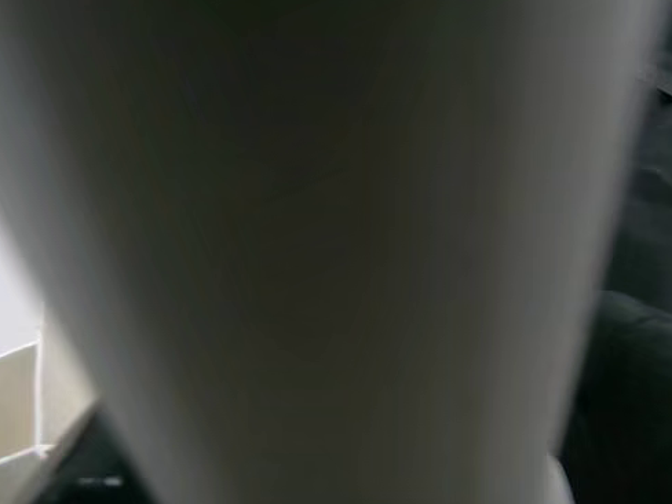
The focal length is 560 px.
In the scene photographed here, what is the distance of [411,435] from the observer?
0.198 feet

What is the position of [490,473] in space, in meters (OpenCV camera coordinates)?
(0.019, 0.027, 0.065)

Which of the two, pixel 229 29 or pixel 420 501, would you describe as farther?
pixel 420 501

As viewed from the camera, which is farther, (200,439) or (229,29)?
(200,439)

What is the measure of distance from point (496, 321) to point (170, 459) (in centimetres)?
4.2

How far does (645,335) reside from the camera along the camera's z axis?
0.07 m

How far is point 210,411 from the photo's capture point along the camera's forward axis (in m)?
0.06

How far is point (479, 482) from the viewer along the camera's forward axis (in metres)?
0.07

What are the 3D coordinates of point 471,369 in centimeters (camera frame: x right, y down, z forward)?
(1.4, 1.2, 5.8)

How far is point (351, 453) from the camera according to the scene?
6.1 centimetres

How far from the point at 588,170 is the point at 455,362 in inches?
1.00

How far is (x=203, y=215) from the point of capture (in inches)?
1.99

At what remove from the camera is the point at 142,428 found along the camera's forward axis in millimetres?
68

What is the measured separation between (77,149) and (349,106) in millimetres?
26

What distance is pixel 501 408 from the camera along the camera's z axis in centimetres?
6.3

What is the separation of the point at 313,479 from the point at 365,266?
28 mm

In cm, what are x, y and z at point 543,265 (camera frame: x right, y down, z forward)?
(2.1, 0.1, 5.7)

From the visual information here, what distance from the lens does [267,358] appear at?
5.6 centimetres

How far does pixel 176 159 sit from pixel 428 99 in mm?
22

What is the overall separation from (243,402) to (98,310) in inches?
0.74
